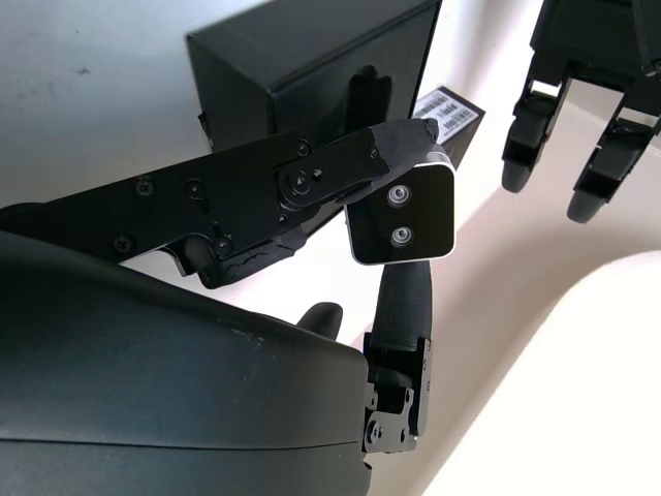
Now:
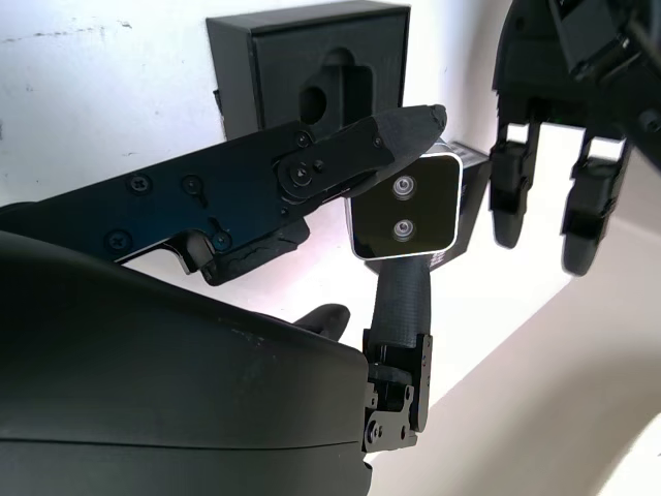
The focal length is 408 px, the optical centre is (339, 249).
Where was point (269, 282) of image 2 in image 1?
[261, 279]
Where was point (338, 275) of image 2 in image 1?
[323, 248]
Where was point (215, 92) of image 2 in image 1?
[200, 117]
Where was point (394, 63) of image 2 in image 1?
[415, 63]
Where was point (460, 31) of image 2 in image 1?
out of view
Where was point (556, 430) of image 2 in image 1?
[490, 312]
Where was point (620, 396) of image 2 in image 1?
[542, 277]
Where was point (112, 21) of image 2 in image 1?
[62, 70]
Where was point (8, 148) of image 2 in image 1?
out of view
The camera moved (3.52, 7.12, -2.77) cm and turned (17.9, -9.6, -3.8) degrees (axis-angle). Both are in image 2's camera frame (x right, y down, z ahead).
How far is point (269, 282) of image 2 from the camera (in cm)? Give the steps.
In image 1: (261, 279)
Lens distortion: small
Without the rotation = (261, 279) rotated by (-17.9, 9.6, 3.8) degrees = (321, 410)
Shift in y = 410 - 282 = 128 px
Pixels from centre = 410 - 249 = 161 px
Depth = (focal length · move down - pixels from centre · move ahead) / shift = (408 · 7.12 - 161 · (-2.77)) / 128 = (2904.96 - (-445.97)) / 128 = 3350.93 / 128 = 26.2 cm
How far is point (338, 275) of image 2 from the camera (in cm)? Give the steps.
In image 1: (323, 248)
Lens distortion: small
Without the rotation = (323, 248) rotated by (-17.9, 9.6, 3.8) degrees = (389, 382)
Shift in y = 382 - 275 = 107 px
Pixels from centre = 382 - 249 = 133 px
Depth = (focal length · move down - pixels from centre · move ahead) / shift = (408 · 7.12 - 133 · (-2.77)) / 107 = (2904.96 - (-368.41)) / 107 = 3273.37 / 107 = 30.6 cm
